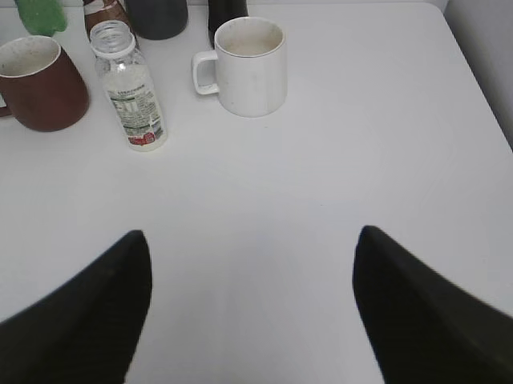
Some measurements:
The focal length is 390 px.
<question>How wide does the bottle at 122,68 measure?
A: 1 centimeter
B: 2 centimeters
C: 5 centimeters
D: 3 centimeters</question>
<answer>C: 5 centimeters</answer>
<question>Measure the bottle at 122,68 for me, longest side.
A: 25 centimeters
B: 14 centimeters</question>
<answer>B: 14 centimeters</answer>
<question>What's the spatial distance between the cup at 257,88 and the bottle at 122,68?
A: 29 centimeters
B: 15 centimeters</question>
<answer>B: 15 centimeters</answer>
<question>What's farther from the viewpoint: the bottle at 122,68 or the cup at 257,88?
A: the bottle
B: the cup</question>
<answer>B: the cup</answer>
